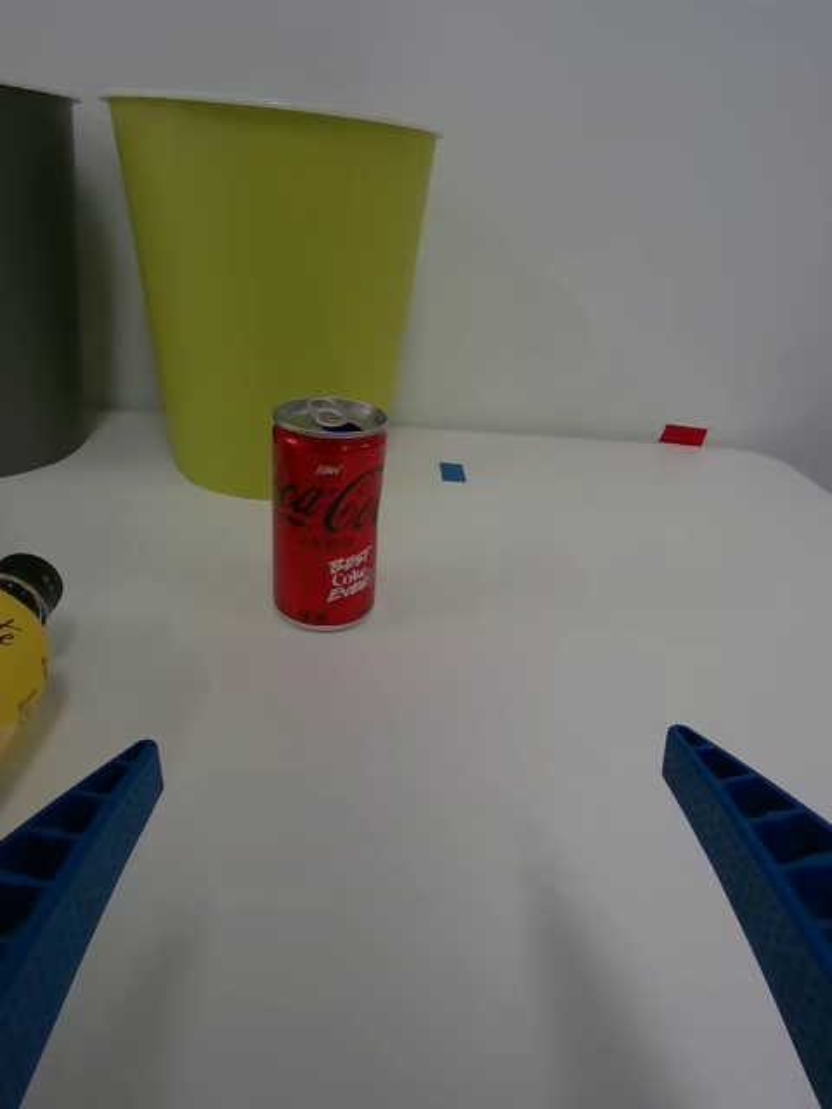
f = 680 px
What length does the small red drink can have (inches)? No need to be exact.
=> ~4 inches.
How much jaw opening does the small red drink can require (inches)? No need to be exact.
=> ~2 inches.
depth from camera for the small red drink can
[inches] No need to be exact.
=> ~12 inches.
